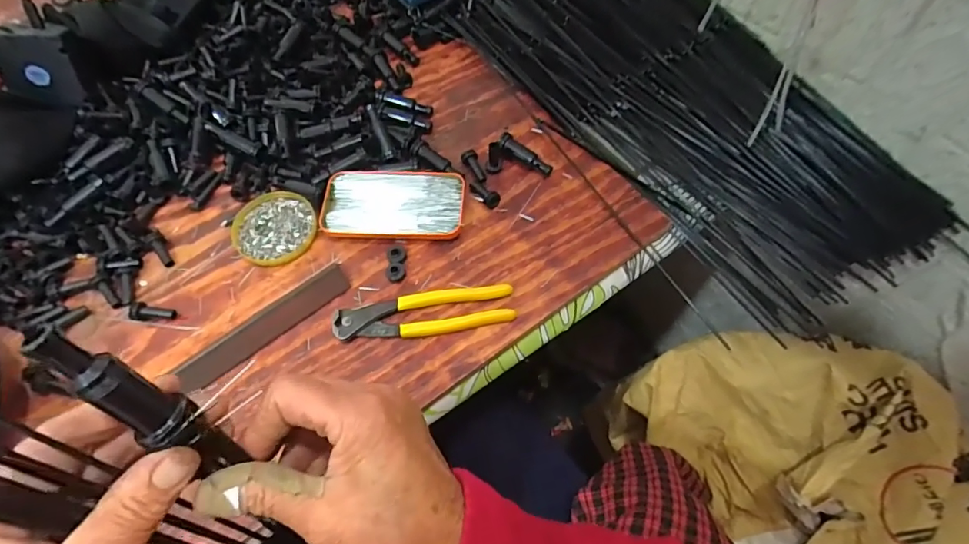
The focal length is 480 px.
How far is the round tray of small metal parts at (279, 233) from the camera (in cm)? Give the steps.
Opposite edges: (230, 228), (317, 228)
Real size across the line of sight: about 9.1 cm
Size in pixels = 317 - 230 = 87 px
Distance = focal length * real size / size in pixels = 480 * 9.1 / 87 = 50.2 cm
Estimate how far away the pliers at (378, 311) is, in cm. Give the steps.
Opposite edges: (332, 322), (512, 293)
Real size across the line of sight: about 17.0 cm
Size in pixels = sqrt((512 - 332)^2 + (322 - 293)^2) = 182 px
Distance = focal length * real size / size in pixels = 480 * 17.0 / 182 = 44.8 cm
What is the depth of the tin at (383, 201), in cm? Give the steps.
Opposite edges: (322, 202), (463, 206)
Real size across the line of sight: about 14.7 cm
Size in pixels = sqrt((463 - 322)^2 + (206 - 202)^2) = 141 px
Distance = focal length * real size / size in pixels = 480 * 14.7 / 141 = 50.0 cm
